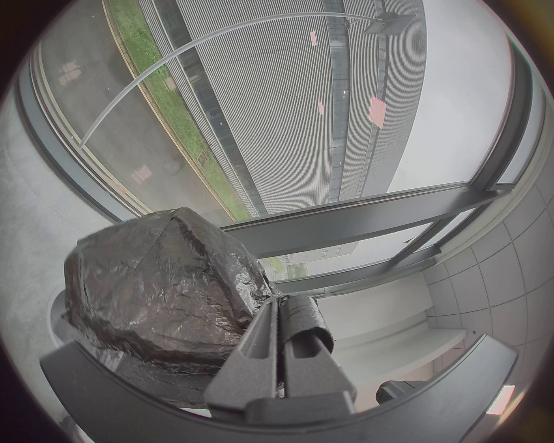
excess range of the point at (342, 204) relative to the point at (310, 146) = 0.254 m
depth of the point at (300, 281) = 1.972 m
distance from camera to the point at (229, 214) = 0.640 m
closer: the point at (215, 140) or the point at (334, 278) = The point at (215, 140)
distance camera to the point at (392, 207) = 0.616 m
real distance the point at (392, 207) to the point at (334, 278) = 1.623 m
